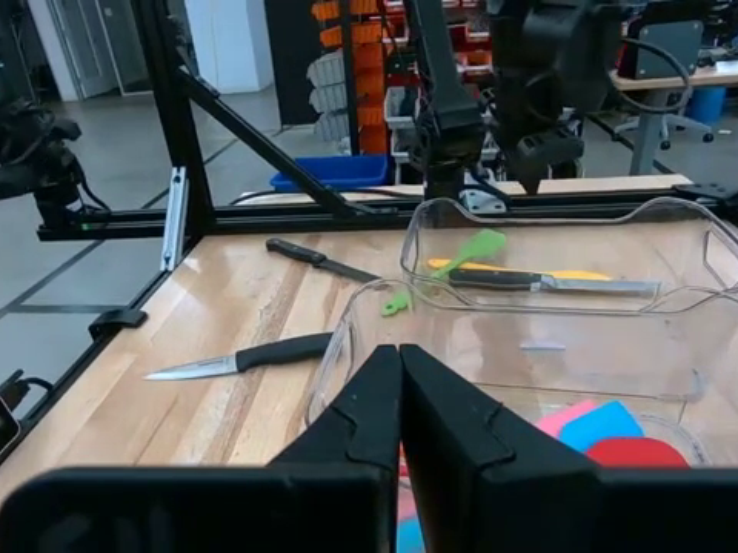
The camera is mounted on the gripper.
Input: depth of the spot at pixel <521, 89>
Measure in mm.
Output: That's 489 mm.
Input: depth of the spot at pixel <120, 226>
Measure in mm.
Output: That's 772 mm.
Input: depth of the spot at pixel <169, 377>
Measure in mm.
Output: That's 461 mm.
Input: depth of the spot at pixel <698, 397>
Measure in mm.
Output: That's 396 mm.
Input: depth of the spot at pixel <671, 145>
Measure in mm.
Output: That's 3718 mm.
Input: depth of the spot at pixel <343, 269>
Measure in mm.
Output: That's 619 mm.
